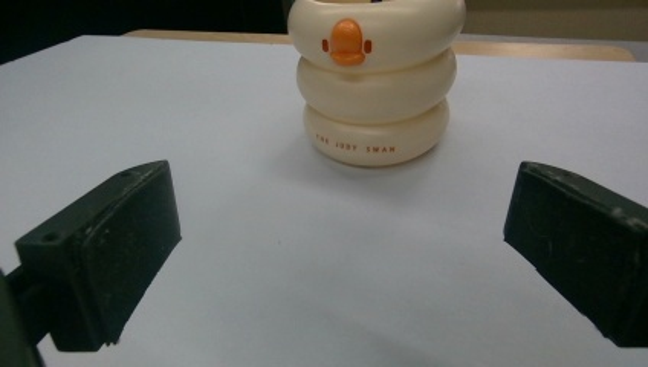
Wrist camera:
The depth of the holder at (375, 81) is 0.181 metres.
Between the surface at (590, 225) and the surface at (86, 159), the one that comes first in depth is the surface at (590, 225).
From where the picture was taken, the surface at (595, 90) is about 0.258 metres away.
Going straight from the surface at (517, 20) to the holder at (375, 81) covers 1.411 metres.
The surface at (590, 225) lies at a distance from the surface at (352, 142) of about 0.149 metres.
